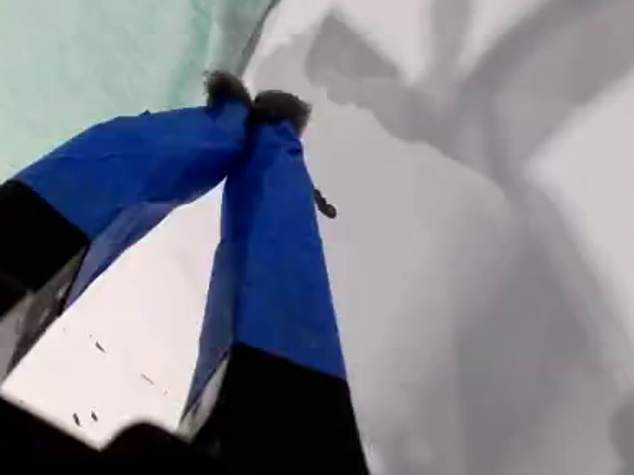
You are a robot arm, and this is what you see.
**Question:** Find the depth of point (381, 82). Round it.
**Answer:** 19 cm.

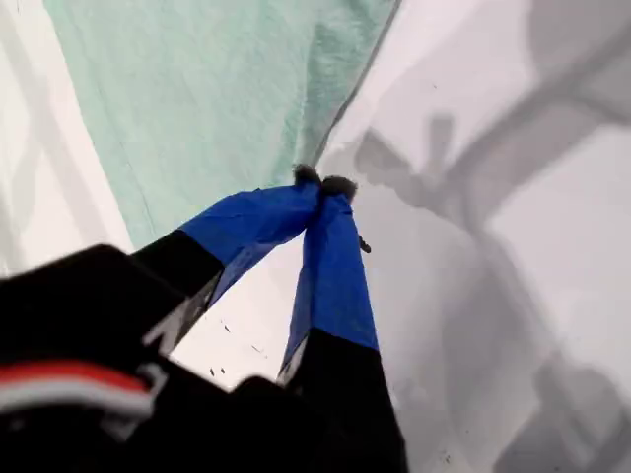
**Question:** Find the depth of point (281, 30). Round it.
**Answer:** 21 cm.

